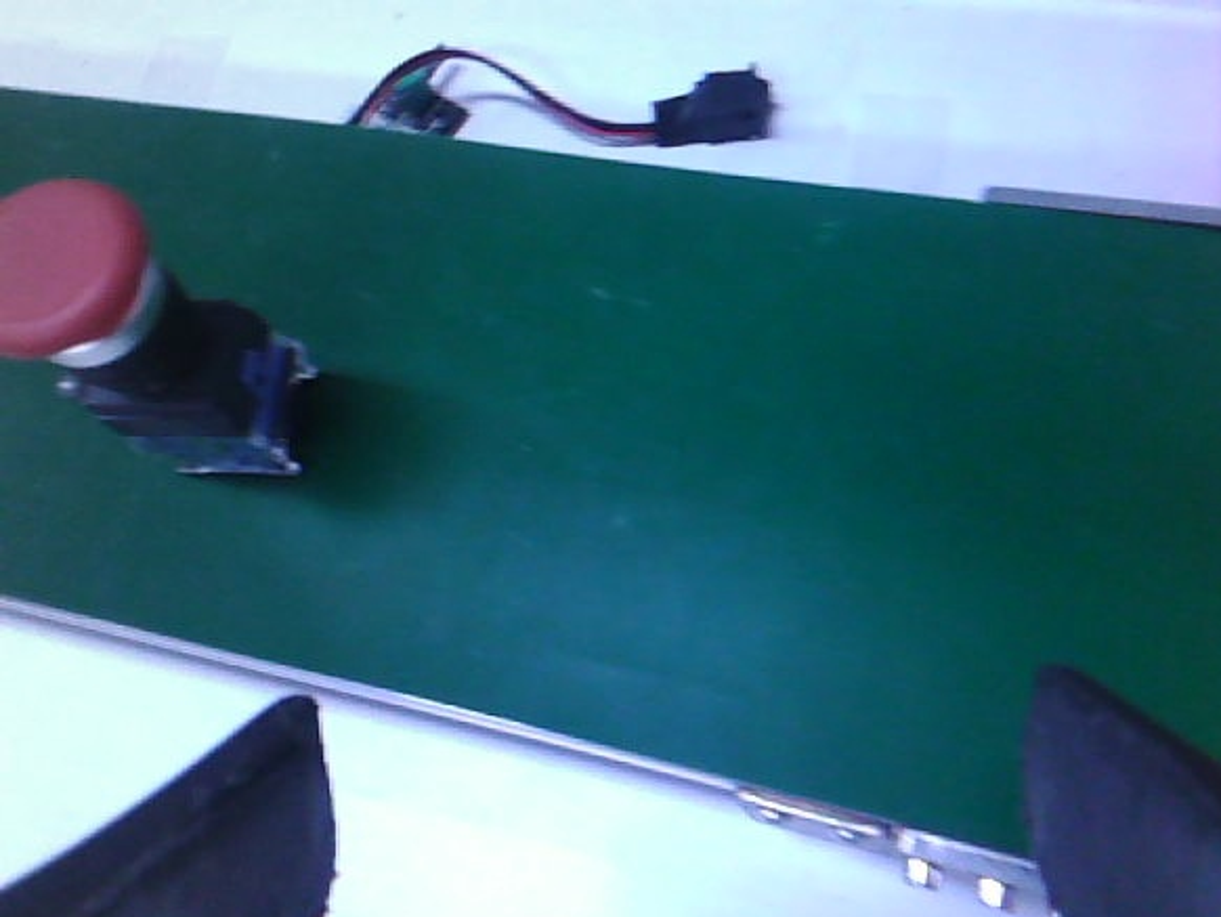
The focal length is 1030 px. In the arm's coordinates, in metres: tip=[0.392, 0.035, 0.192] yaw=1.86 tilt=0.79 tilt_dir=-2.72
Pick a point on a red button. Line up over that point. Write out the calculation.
Red button: pixel (72, 236)
Spot straight below the gripper: (781, 869)
Error right in the image ≈ -0.114 m
Error up in the image ≈ 0.102 m
Image right, in the arm's axes = (cos(yaw), sin(yaw)) = (cos(1.86), sin(1.86)) = (-0.285, 0.958)
Image up, in the arm's axes = (-sin(yaw), cos(yaw)) = (-0.958, -0.285)
Move = error right · image right + error up · image up = -0.114 · (-0.285, 0.958) + 0.102 · (-0.958, -0.285) = (-0.065, -0.138) m
New position = tip + move = (0.392, 0.035) + (-0.065, -0.138) = (0.327, -0.103) m
Distance to move = √((-0.065)² + (-0.138)²) = 0.153 m
Lined up before the move (within 0.02 m)? 0.153 ≥ 0.02, so no
